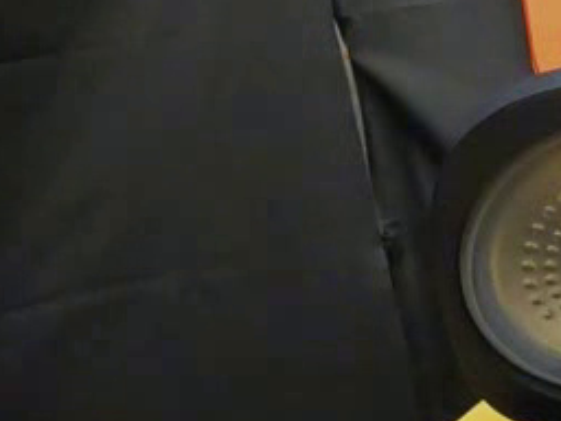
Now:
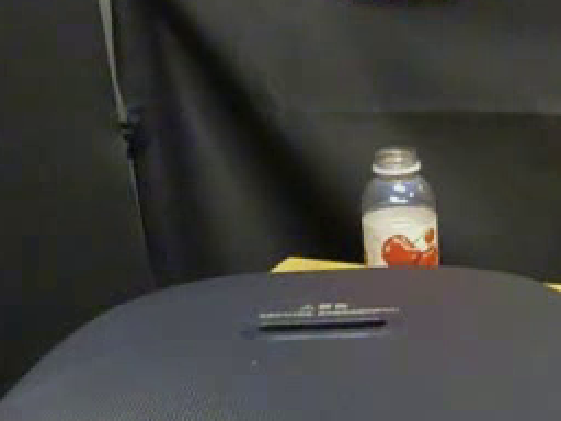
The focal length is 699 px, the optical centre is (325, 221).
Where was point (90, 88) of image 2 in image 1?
[353, 202]
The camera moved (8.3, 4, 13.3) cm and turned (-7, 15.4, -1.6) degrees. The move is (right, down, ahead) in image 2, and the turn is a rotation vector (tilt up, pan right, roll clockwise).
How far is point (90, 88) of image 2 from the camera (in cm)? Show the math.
In image 1: (353, 202)
Lens distortion: too large to triangulate
Depth: about 92.2 cm
